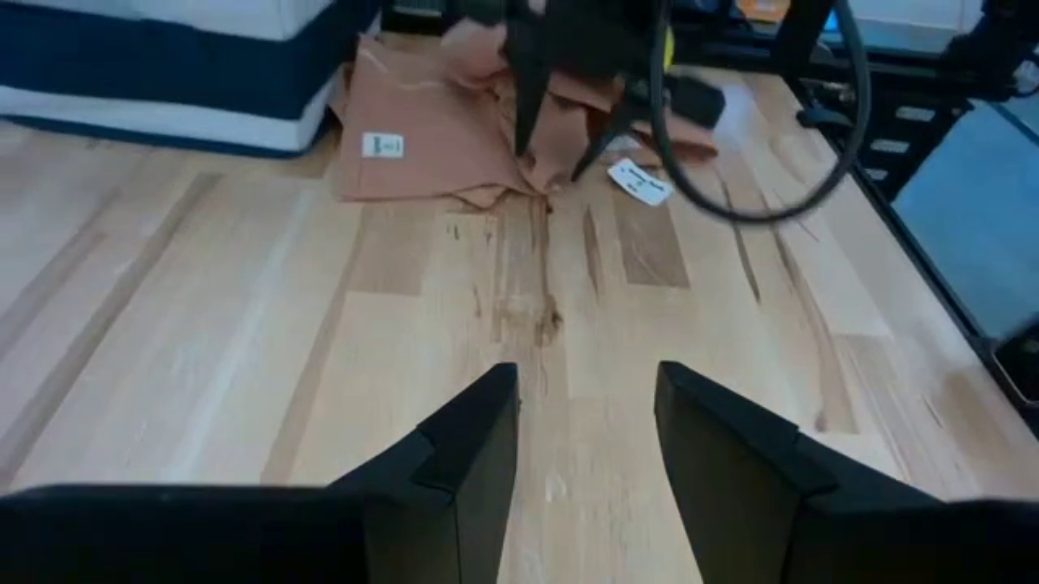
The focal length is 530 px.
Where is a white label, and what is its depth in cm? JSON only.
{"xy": [643, 187], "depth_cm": 43.7}
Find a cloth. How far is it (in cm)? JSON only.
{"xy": [434, 98], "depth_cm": 46.9}
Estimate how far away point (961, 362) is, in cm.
34.5
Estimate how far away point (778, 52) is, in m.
0.632
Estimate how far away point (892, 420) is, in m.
0.308
